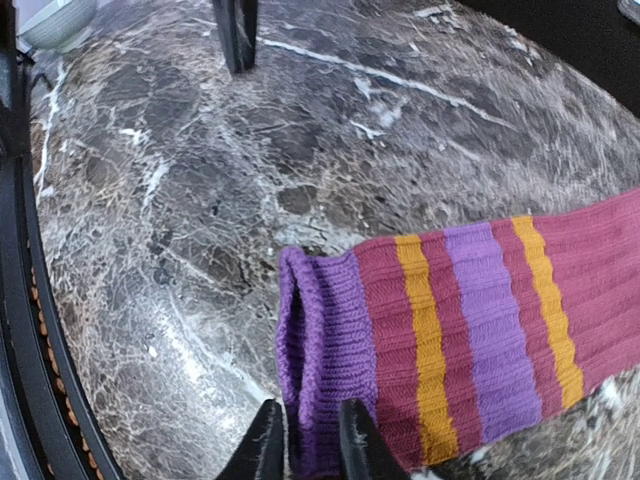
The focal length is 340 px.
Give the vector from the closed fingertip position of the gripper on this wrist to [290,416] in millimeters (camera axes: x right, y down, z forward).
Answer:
(-6, 2, 2)

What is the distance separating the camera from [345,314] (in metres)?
0.109

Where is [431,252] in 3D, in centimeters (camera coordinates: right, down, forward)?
(4.3, 0.4, 11.8)

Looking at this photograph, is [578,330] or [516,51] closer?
[578,330]

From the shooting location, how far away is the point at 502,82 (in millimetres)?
169

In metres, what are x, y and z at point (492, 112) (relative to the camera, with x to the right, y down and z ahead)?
(0.098, -0.069, 0.158)

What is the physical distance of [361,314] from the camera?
4.28 inches

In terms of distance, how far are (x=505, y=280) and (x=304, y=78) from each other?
0.501ft

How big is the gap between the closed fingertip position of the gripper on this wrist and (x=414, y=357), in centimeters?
3.7

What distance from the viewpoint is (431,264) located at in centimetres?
11.6

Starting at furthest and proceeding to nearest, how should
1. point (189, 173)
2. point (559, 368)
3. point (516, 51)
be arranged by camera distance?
point (516, 51), point (189, 173), point (559, 368)

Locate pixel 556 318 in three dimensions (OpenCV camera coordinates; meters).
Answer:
(0.090, 0.028, 0.101)

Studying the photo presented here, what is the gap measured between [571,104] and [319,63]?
16.0 cm

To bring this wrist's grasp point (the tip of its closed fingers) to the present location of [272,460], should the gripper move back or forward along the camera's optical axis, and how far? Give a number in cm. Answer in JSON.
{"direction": "back", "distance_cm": 2.2}

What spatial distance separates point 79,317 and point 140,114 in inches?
5.27

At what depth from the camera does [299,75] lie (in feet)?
0.617

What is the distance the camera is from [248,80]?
0.632 ft

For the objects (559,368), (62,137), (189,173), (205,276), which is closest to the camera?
(559,368)

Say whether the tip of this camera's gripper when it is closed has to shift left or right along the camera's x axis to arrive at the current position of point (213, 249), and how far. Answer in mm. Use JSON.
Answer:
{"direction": "left", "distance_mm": 41}

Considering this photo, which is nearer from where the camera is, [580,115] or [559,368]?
[559,368]

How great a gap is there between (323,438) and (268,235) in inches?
3.20

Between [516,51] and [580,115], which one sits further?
[516,51]

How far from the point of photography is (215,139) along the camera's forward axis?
17.2 centimetres

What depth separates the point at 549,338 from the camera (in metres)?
0.098

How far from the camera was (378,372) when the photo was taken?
100 millimetres

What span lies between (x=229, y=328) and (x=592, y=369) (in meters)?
0.139

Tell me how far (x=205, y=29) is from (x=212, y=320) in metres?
0.242
